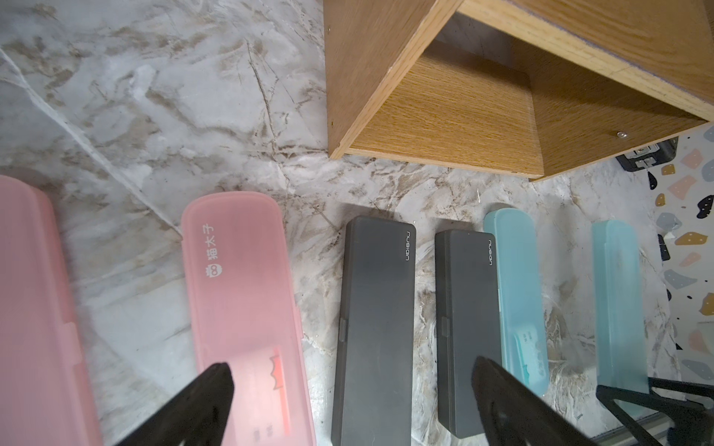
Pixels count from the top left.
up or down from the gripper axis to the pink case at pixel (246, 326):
down
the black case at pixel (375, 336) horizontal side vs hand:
right
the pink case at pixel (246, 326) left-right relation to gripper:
left
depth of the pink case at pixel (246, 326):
192 mm
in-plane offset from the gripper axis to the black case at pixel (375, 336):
20 mm right / 90 mm down
